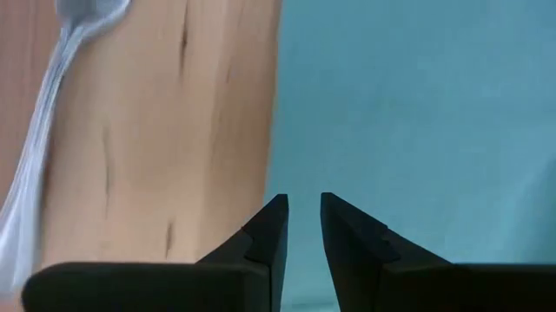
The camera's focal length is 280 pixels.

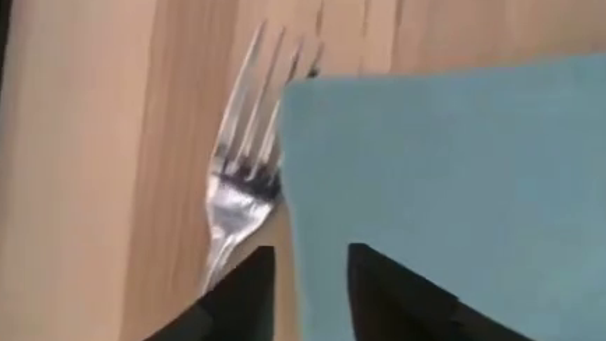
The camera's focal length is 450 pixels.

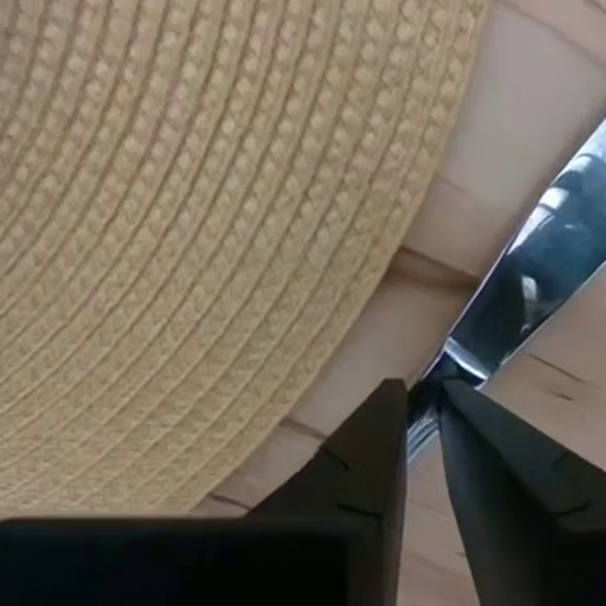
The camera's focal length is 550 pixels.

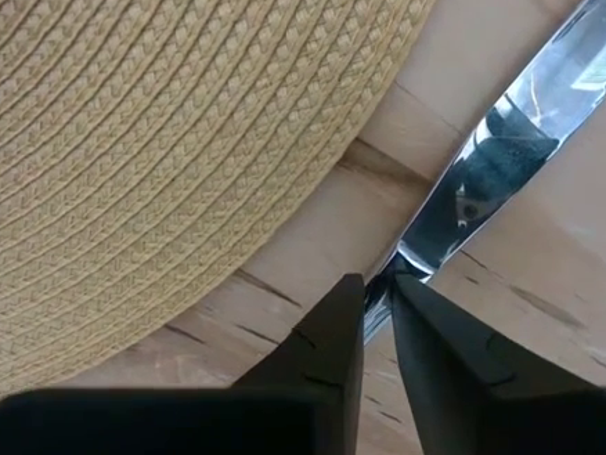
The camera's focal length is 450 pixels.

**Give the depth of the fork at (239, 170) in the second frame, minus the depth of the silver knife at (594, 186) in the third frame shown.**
0.056 m

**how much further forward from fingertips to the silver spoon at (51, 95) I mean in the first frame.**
0.015 m

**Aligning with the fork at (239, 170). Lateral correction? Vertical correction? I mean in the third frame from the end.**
0.022 m left, 0.007 m up

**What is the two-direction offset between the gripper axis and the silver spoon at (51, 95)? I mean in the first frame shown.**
0.101 m left, 0.041 m up

